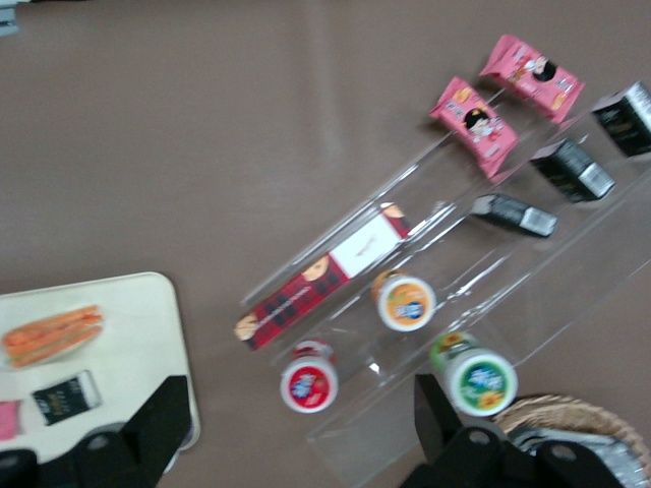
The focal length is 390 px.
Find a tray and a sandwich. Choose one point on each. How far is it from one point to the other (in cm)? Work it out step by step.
Tray: at (137, 325), depth ~ 56.9 cm
Sandwich: at (53, 333), depth ~ 50.3 cm
Gap in the image plane ~ 7.9 cm
Depth gap = 56.9 - 50.3 = 6.6 cm
Distance = sqrt(gap in the image plane**2 + depth gap**2) = sqrt(7.9**2 + 6.6**2) = 10.3 cm
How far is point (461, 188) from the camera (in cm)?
55.8
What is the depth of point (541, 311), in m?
0.57
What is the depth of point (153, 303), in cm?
56.6
